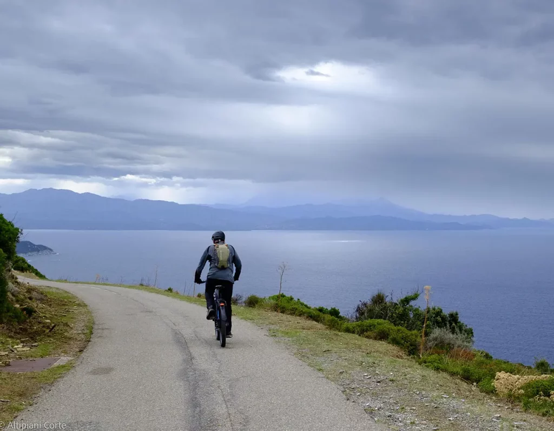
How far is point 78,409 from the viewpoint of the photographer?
566 centimetres

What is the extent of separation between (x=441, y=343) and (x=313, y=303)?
4547 cm

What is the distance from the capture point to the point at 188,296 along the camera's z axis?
72.8ft

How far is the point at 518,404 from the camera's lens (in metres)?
6.31

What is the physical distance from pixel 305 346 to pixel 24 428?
563cm

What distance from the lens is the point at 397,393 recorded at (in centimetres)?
651

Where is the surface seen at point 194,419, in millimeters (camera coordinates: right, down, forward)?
(-870, 2157, 5293)

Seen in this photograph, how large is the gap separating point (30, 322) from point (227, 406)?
783 cm

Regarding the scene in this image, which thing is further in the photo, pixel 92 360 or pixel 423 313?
pixel 423 313

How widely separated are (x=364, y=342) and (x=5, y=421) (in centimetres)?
752

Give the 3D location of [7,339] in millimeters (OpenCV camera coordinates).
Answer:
(-5126, 2365, 9539)

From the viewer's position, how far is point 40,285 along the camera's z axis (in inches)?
942

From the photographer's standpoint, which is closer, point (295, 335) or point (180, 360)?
point (180, 360)

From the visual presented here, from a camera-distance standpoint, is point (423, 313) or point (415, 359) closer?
point (415, 359)

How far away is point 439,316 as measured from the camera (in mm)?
25703

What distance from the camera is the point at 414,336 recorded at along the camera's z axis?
12.1 meters

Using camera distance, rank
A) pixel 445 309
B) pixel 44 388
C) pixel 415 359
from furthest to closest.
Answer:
1. pixel 445 309
2. pixel 415 359
3. pixel 44 388

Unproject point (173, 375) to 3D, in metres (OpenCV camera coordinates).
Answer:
(-1.48, 2.28, 7.18)

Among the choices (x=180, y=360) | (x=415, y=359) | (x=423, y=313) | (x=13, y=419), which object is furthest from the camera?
(x=423, y=313)

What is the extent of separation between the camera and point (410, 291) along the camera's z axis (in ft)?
238

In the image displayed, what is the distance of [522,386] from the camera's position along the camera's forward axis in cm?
668

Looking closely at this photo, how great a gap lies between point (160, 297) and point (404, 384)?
15.7 metres

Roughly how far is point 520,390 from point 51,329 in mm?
9368
